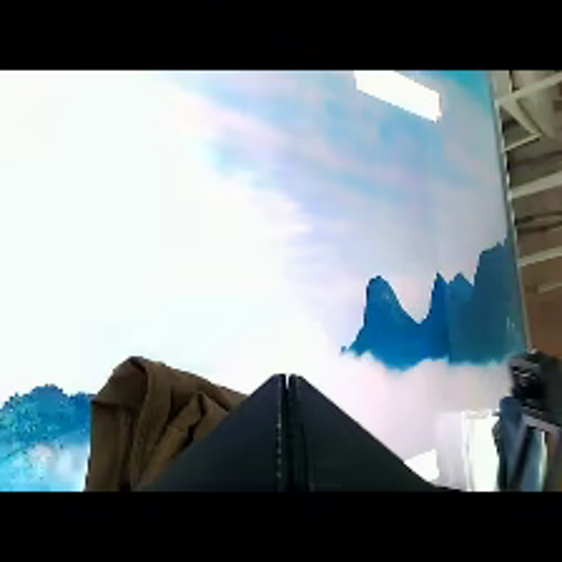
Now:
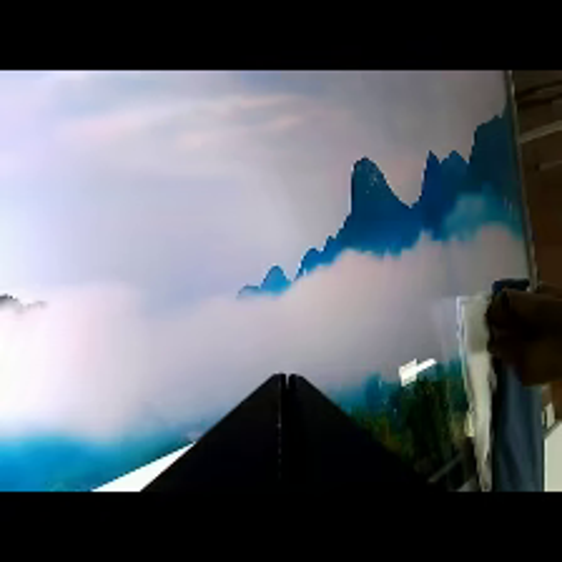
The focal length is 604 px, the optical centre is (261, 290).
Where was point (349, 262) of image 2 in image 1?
[359, 370]
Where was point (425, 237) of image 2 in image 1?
[431, 353]
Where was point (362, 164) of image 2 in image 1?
[376, 281]
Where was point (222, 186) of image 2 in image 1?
[247, 295]
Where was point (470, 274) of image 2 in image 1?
[473, 392]
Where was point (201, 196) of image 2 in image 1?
[228, 303]
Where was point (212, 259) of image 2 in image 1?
[233, 362]
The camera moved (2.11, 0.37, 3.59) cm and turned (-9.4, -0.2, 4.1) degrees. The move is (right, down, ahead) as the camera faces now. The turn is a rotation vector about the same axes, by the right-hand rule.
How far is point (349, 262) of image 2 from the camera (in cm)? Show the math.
Same point in image 1: (359, 370)
Lens distortion: small
Without the rotation = (359, 370) rotated by (9.4, 0.2, -4.1) degrees = (362, 263)
Shift in x = 362 - 349 = 13 px
Pixels from centre = 362 - 261 = 101 px
Depth = (focal length * move right - pixels from centre * move ahead) / shift = (604 * 2.11 - 101 * 3.59) / 13 = (1274.44 - 362.59) / 13 = 911.85 / 13 = 70.1 cm
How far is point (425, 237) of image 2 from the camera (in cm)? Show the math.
Same point in image 1: (431, 353)
Lens distortion: small
Without the rotation = (431, 353) rotated by (9.4, 0.2, -4.1) degrees = (433, 241)
Shift in x = 433 - 425 = 8 px, too small to triangulate
Estimated depth ≈ 83.8 cm
